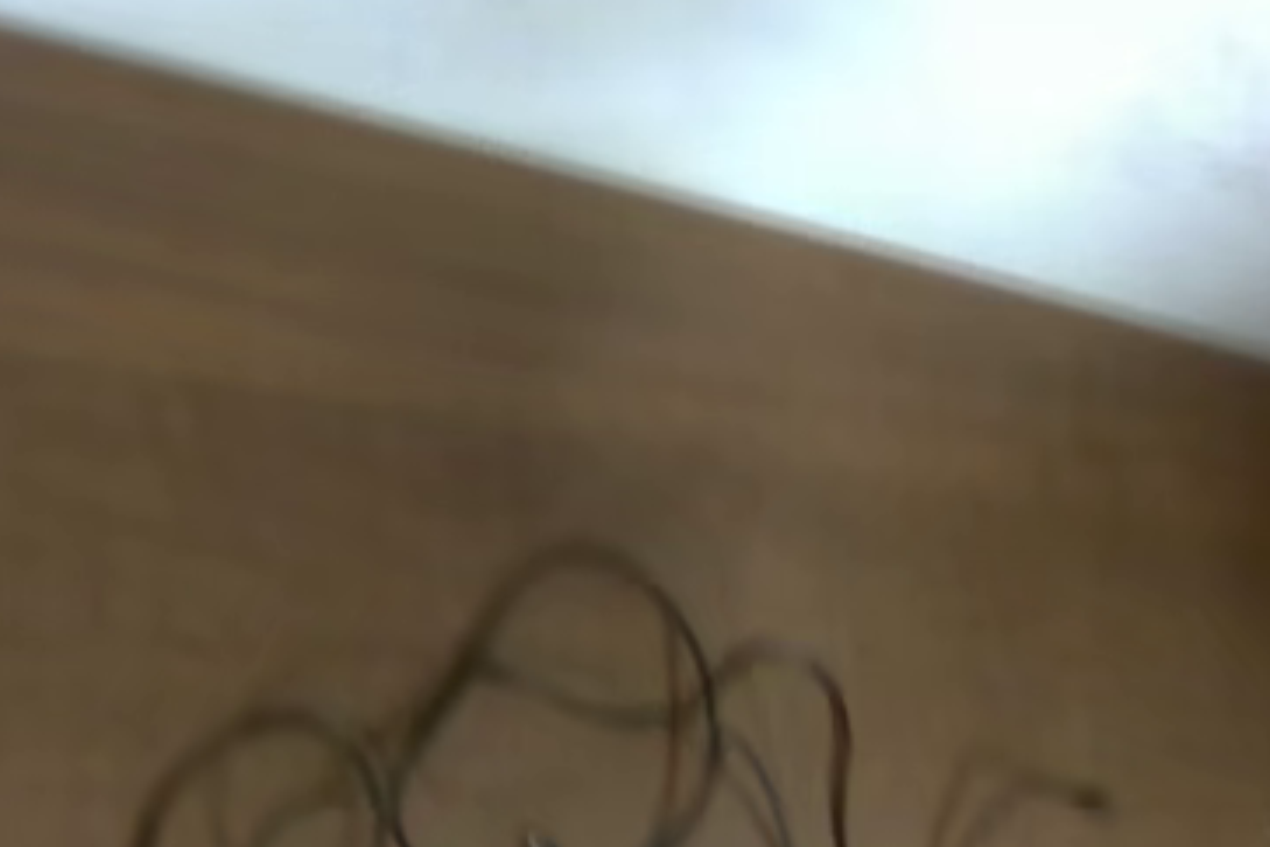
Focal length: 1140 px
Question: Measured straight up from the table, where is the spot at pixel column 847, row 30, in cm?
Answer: 13.5 centimeters.

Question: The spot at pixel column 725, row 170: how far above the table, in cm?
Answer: 2.8 centimeters.

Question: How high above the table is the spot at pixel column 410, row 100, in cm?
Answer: 1.5 centimeters.

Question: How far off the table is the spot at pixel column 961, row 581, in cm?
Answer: 0.0 centimeters.

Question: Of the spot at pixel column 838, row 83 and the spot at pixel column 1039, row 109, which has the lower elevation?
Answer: The spot at pixel column 838, row 83.

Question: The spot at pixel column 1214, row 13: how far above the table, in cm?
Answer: 21.1 centimeters.

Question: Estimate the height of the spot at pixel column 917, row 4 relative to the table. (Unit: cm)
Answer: 16.1 centimeters.

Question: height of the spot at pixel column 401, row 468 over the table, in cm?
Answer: 0.0 centimeters.

